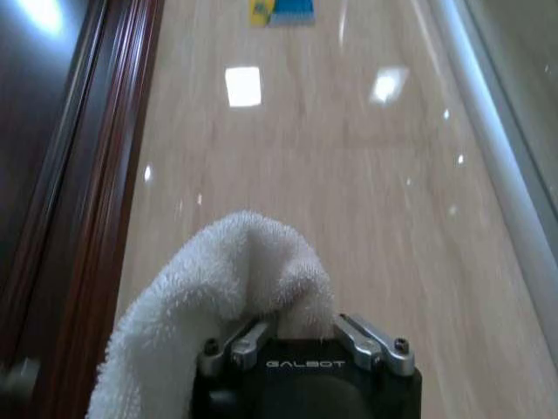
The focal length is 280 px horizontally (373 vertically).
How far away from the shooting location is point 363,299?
0.289 metres

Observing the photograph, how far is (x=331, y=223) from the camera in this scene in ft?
1.041

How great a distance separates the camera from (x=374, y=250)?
30.7 centimetres
